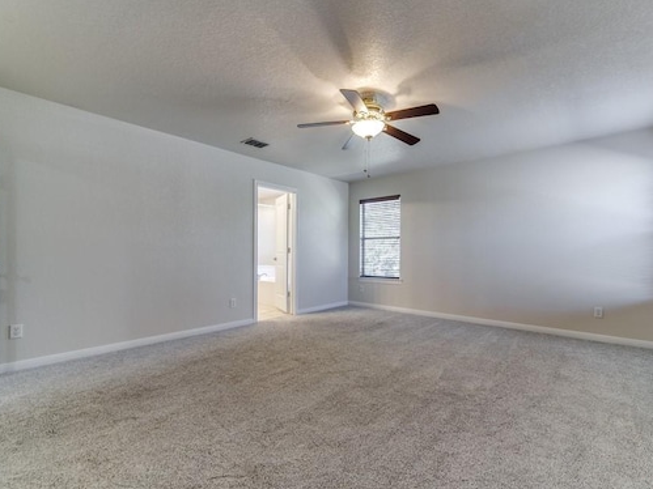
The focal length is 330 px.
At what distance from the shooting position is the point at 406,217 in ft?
18.3

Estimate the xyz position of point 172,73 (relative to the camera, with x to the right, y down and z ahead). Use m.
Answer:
(-1.16, -1.29, 2.63)

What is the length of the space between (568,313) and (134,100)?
207 inches

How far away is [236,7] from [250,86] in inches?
34.7

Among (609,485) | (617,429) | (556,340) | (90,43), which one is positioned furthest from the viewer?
(556,340)

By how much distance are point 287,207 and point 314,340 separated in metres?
2.53

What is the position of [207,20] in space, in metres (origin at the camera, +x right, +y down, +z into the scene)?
(-0.68, -1.31, 2.02)

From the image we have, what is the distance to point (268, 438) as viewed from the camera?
6.12ft

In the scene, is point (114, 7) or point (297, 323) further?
point (297, 323)

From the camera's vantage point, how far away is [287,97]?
2920 millimetres

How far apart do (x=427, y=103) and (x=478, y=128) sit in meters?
0.94

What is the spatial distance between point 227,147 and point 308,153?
1.05 metres

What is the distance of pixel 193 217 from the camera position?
4.25 m

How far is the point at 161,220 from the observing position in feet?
13.0

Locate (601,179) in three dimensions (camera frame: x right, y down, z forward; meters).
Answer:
(3.24, -0.76, 3.65)

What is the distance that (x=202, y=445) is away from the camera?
183cm

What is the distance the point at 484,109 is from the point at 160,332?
4.21 metres

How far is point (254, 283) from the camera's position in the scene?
4869mm

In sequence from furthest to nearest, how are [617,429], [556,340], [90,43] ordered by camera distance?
[556,340]
[90,43]
[617,429]

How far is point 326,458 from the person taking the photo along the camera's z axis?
1.67m

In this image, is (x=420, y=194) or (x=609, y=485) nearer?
(x=609, y=485)

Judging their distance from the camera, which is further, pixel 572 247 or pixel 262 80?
pixel 572 247

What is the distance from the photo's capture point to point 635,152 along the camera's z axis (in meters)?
3.44
